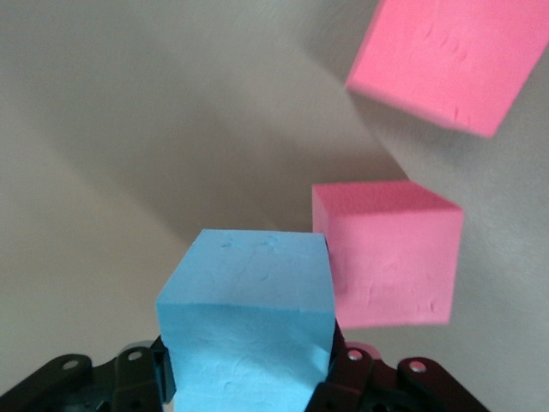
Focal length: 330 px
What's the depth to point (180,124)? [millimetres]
~210 millimetres

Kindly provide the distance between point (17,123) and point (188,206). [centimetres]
~13.0 centimetres

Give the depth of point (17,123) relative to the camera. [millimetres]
~225 millimetres

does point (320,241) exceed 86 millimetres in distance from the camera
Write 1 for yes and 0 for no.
1

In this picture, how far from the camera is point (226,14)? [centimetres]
~18.6 centimetres

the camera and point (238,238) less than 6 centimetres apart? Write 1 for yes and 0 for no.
0

